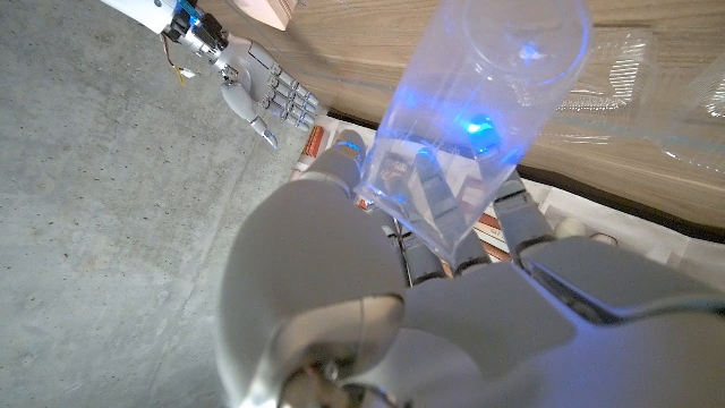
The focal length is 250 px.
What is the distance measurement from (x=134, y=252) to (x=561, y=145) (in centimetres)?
115.9

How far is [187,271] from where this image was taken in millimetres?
961

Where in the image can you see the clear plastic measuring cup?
[476,113]

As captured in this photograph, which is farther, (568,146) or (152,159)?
(152,159)

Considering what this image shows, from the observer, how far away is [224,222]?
3.259ft

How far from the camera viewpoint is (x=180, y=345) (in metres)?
1.057

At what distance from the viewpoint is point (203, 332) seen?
1113 millimetres

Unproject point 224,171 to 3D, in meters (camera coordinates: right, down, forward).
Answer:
(-0.508, -0.151, 0.918)

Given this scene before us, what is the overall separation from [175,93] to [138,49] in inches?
4.40

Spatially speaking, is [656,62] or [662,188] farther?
[662,188]

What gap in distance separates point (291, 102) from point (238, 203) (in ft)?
1.967

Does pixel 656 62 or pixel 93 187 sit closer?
pixel 656 62

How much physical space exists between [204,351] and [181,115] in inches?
37.82

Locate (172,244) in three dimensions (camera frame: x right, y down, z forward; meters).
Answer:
(-0.672, 0.089, 0.884)

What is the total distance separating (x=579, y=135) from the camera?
1.203ft

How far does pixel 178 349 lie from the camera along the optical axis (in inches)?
41.64

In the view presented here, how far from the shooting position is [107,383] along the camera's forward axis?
0.904 meters

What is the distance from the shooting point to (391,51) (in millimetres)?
417
